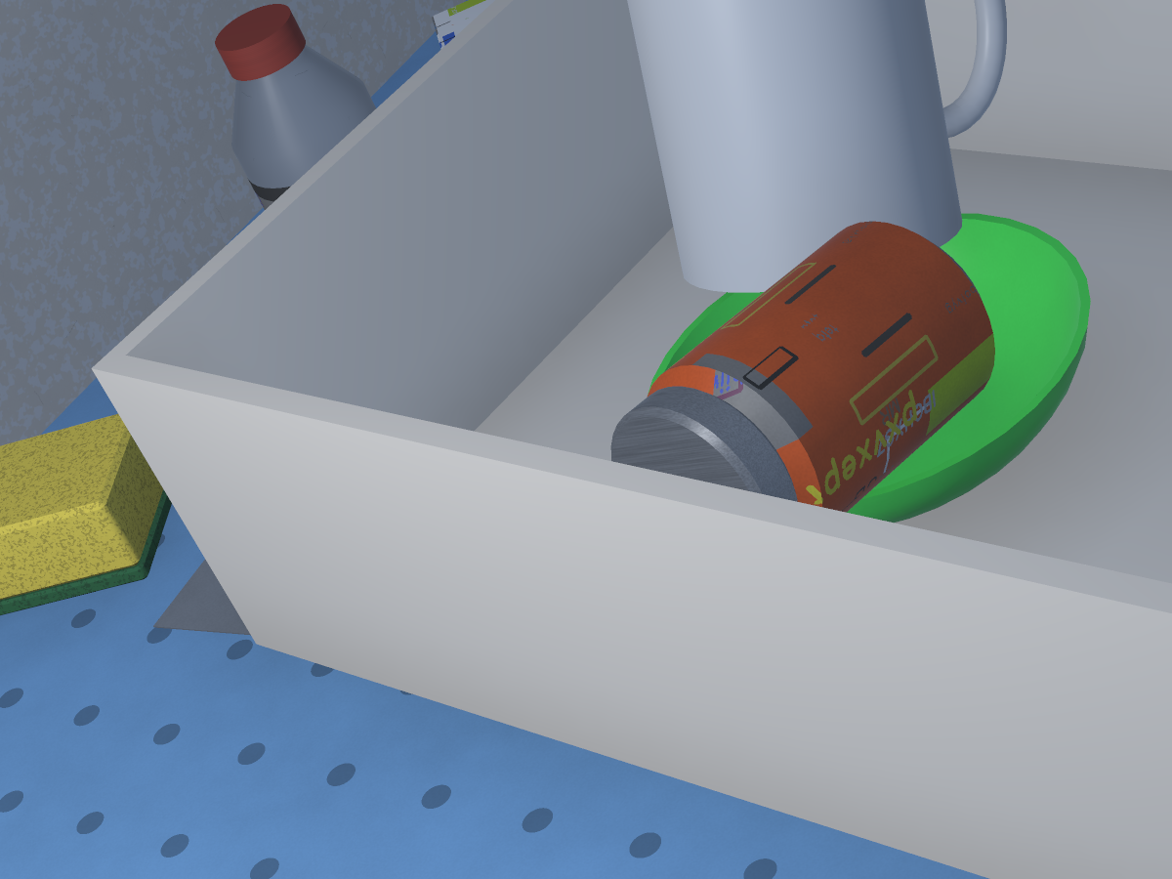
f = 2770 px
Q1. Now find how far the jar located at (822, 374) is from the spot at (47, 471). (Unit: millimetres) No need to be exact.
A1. 352

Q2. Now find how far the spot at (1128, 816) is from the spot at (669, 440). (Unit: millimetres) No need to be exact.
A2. 169

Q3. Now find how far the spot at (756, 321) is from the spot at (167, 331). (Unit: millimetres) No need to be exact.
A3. 203

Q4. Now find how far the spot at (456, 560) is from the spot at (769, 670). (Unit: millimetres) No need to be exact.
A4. 114

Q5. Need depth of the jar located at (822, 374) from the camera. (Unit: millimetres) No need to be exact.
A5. 761

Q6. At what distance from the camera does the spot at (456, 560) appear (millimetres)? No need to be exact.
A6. 792

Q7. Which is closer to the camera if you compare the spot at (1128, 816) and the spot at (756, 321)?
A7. spot at (1128, 816)

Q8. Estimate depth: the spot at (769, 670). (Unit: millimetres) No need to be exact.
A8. 721

